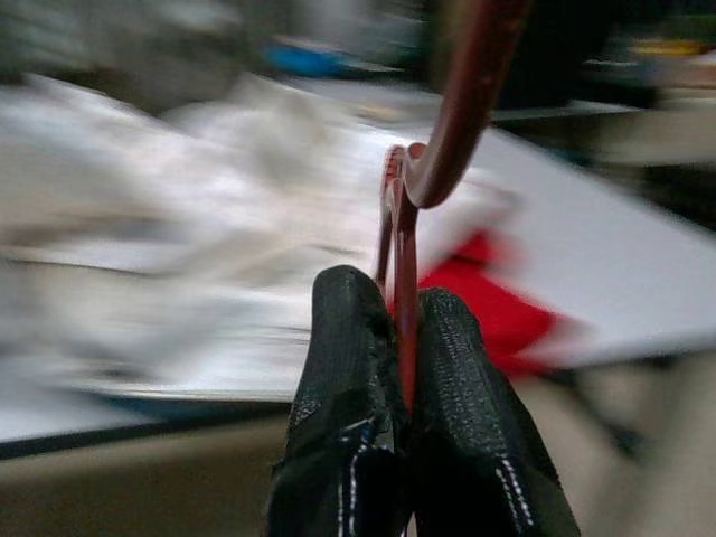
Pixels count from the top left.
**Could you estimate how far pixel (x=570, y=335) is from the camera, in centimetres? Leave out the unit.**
29.7

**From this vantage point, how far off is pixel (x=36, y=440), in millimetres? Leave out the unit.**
223

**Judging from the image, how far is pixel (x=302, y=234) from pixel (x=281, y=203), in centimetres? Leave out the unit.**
4.8

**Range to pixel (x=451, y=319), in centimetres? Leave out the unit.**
7.6

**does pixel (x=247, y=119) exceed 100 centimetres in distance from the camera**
nope

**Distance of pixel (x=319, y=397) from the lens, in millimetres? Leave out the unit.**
61

